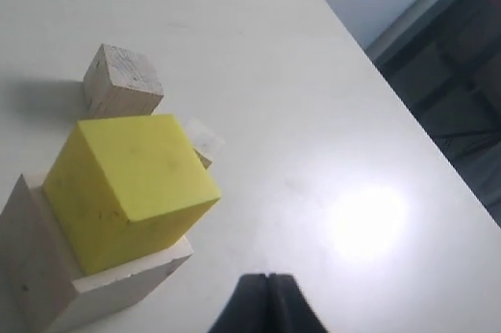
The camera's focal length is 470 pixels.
Question: If an ultrasonic sensor beside the lens pinged both, which echo would return last: the yellow cube at pixel (128,185) or the smallest tan wooden cube at pixel (121,84)?
Answer: the smallest tan wooden cube

Question: If the image is read out row by row starting from the top, is the smallest tan wooden cube at pixel (121,84) reached after the yellow cube at pixel (128,185)?
Answer: no

Question: If the robot collected items in top-down order as shown in the photo, which of the smallest tan wooden cube at pixel (121,84) or the yellow cube at pixel (128,185) would be collected earlier?
Answer: the smallest tan wooden cube

